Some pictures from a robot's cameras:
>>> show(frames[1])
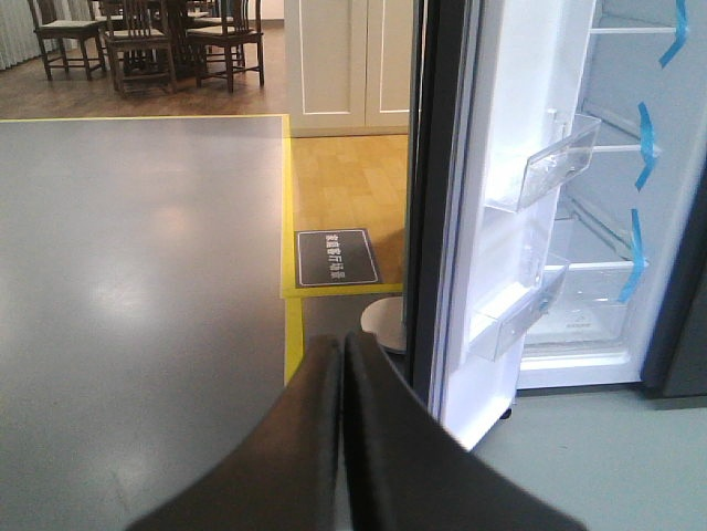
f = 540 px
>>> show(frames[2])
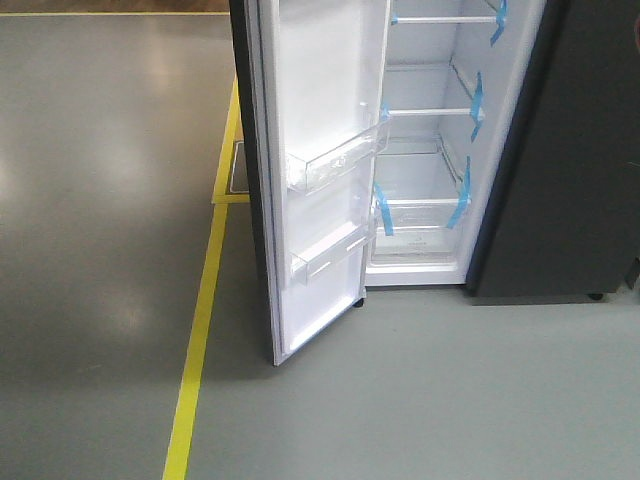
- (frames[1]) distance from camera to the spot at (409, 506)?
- 0.06m
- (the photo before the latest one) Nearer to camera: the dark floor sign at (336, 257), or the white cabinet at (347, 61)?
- the dark floor sign
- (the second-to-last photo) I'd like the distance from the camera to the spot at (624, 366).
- 1.40m
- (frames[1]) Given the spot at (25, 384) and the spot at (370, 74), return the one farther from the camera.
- the spot at (370, 74)
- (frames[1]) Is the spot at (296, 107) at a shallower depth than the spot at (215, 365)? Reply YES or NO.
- NO
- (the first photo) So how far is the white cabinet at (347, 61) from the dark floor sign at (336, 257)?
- 1.81m
